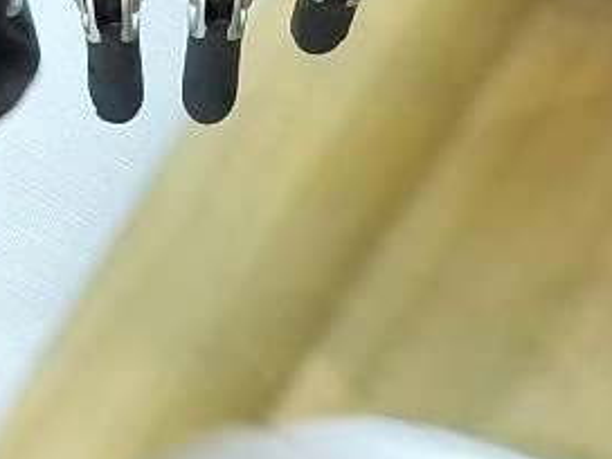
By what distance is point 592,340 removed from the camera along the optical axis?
0.426 ft

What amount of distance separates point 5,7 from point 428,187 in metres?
0.155

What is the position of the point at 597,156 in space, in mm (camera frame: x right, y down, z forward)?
(58, -16, 152)

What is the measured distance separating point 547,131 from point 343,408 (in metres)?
0.085

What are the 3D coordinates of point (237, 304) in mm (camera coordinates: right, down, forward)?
(-19, 21, 192)

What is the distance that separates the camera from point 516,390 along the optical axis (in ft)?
0.458

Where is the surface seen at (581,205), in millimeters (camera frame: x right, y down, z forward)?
(53, -6, 149)

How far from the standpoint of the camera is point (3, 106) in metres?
0.051

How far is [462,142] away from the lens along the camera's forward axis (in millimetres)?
192

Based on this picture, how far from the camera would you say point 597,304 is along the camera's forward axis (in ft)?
0.438

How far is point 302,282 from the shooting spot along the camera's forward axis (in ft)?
0.637

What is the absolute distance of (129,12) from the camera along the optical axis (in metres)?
0.120

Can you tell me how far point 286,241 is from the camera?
0.191 metres

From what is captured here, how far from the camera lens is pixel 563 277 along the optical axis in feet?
0.470
